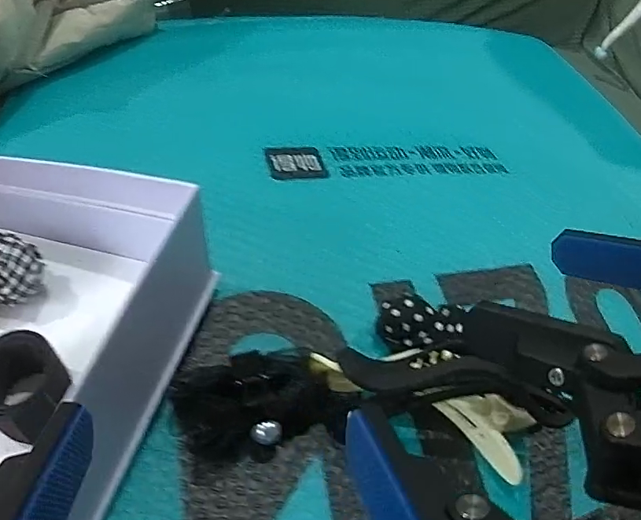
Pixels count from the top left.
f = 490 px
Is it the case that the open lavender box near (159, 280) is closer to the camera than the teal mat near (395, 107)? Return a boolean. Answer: True
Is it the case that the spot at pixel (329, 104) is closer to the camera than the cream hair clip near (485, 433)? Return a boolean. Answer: False
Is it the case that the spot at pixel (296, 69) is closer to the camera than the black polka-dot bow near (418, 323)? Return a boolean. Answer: False
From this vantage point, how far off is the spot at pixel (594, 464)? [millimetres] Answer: Roughly 88 mm from the viewpoint.
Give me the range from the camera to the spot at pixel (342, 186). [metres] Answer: It's roughly 0.313 m from the lens.
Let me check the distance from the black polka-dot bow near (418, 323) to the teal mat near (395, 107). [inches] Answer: Roughly 9.4 in.
